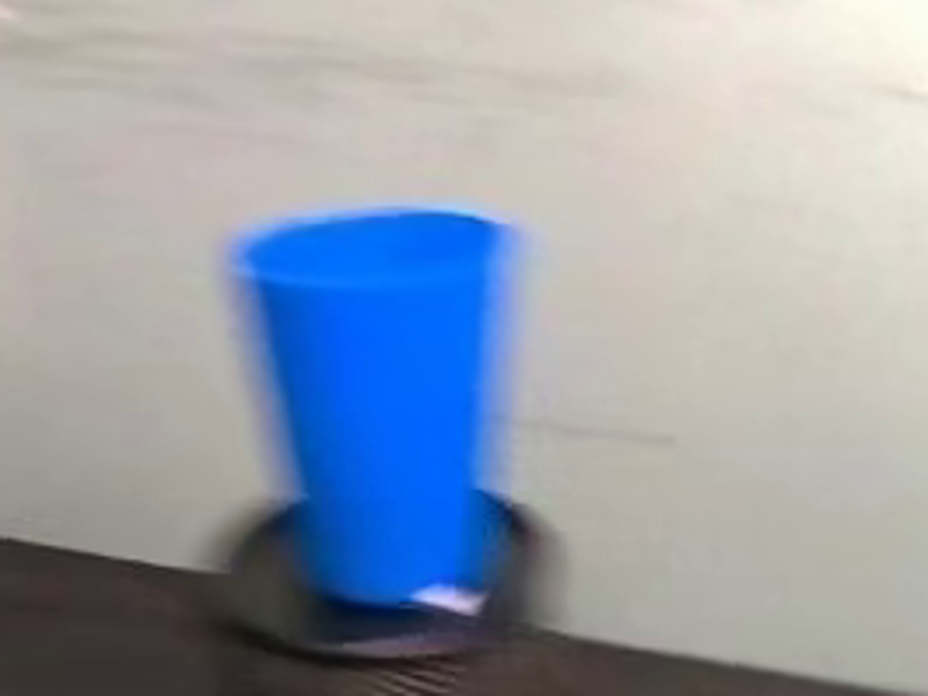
How long is the blue cup from one end to the other?
A. 97 millimetres
B. 154 millimetres
A. 97 millimetres
What is the distance between the camera and the blue cup?
A. 1252 millimetres
B. 288 millimetres
C. 600 millimetres
B. 288 millimetres
Tell me how wide the blue cup is.
A. 33 millimetres
B. 48 millimetres
B. 48 millimetres
